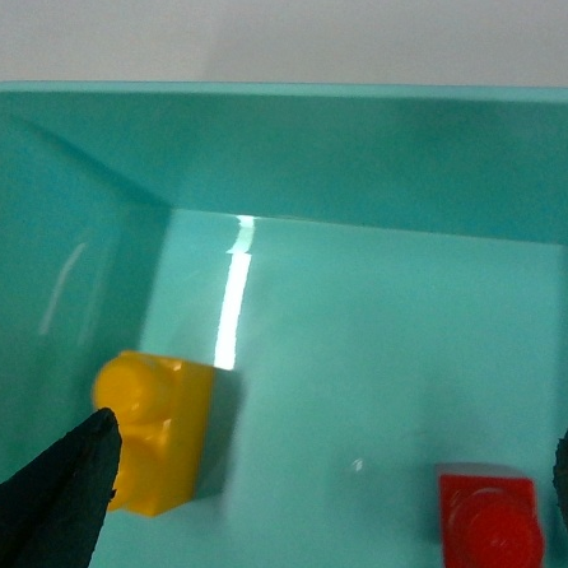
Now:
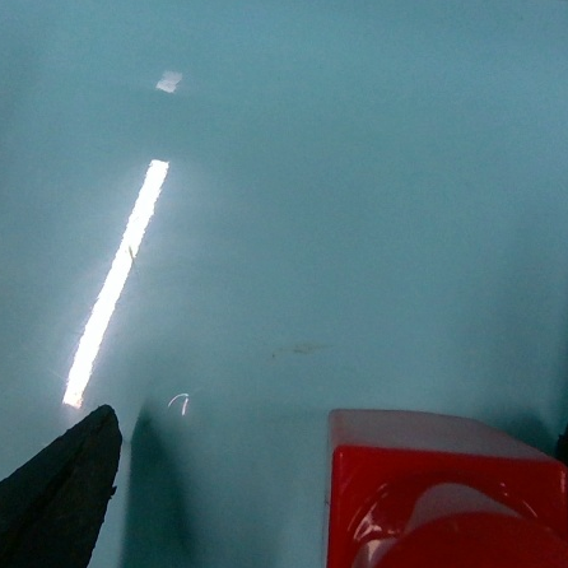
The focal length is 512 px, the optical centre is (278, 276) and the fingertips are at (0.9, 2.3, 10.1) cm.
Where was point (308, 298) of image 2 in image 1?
[417, 405]
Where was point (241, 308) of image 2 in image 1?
[384, 412]
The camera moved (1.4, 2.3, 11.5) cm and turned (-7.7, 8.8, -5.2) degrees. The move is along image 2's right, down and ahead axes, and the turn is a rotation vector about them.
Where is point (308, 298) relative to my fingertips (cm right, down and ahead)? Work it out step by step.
In image 1: (417, 405)
Lens distortion: too large to triangulate
Depth ≈ 10.8 cm
Right of the camera = (x − centre x) × depth / focal length = (308 − 278) × 10.8 / 512 = 0.6 cm
Down from the camera = (y − centre y) × depth / focal length = (298 − 276) × 10.8 / 512 = 0.5 cm
From the fingertips = (right, down, depth) − fingertips = (0.6, 0.5, 10.8) − (0.9, 2.3, 10.1) = (-0.3, -1.8, 0.7) cm
Would the fingertips close on that exact spot? no
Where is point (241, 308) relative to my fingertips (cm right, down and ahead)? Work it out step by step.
In image 1: (384, 412)
Lens distortion: small
With the camera's turn undone = (384, 412) rotated by (7.7, -8.8, 5.2) degrees = (293, 344)
Parallax in x = 293 − 241 = 52 px
Pixels from centre = 293 − 278 = 15 px
Depth = (focal length × move right − pixels from centre × move ahead) / parallax = (512 × 1.4 − 15 × 11.5) / 52 = (716.8 − 172.5) / 52 = 544.3 / 52 = 10.5 cm
Right of the camera = (x − centre x) × depth / focal length = (241 − 278) × 10.5 / 512 = -0.8 cm
Down from the camera = (y − centre y) × depth / focal length = (308 − 276) × 10.5 / 512 = 0.7 cm
From the fingertips = (right, down, depth) − fingertips = (-0.8, 0.7, 10.5) − (0.9, 2.3, 10.1) = (-1.7, -1.6, 0.4) cm
Would the fingertips close on that exact spot? maybe
